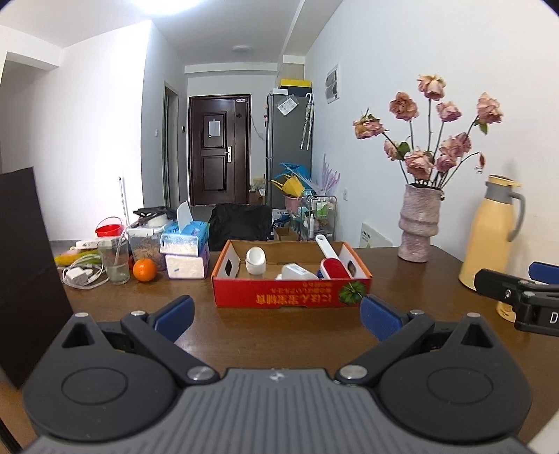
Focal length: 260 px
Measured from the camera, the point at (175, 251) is 0.6 m away.
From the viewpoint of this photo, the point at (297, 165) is 2.9 m away.
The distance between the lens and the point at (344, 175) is 2.1 m.
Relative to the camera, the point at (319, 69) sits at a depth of 2.6 m.
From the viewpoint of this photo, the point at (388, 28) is 1.1 m away.
